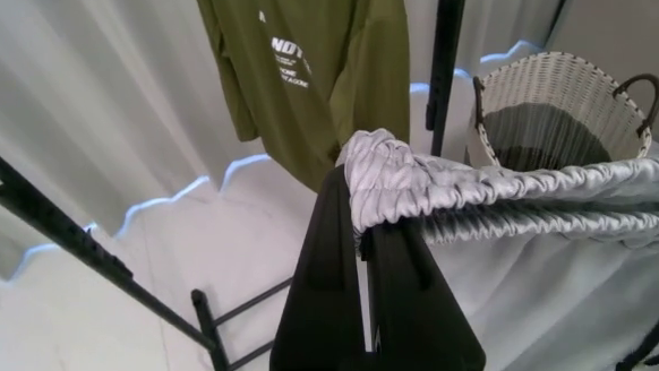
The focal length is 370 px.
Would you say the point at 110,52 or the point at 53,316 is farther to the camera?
the point at 53,316

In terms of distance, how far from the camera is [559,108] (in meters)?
1.044

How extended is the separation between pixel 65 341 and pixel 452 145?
145.1 cm

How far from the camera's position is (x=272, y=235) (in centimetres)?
125.1

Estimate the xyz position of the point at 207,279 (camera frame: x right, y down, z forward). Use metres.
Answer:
(-0.390, 0.303, 1.171)

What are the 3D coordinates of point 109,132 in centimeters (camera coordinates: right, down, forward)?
(-69.9, -16.7, 114.9)

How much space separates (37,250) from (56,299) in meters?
0.244

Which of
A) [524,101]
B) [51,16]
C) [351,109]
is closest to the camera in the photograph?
[351,109]

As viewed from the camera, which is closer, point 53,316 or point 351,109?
point 351,109

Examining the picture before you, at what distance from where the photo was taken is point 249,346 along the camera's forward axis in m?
1.023

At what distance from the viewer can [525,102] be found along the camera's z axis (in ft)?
3.523

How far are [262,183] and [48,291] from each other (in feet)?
2.639

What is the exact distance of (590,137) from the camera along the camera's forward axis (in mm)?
958

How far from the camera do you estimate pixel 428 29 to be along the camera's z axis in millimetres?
1410

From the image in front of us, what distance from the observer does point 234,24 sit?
0.561 m

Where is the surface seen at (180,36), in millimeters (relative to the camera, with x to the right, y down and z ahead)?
(-430, -430, 1052)

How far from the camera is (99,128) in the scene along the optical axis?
1.124m

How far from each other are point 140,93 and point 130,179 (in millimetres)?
352

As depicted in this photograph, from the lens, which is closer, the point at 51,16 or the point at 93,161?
the point at 51,16

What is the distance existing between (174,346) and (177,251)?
12.76 inches

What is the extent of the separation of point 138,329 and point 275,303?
42.4 centimetres

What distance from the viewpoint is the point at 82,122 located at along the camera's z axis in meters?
1.091

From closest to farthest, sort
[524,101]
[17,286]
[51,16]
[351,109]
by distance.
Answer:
1. [351,109]
2. [51,16]
3. [524,101]
4. [17,286]
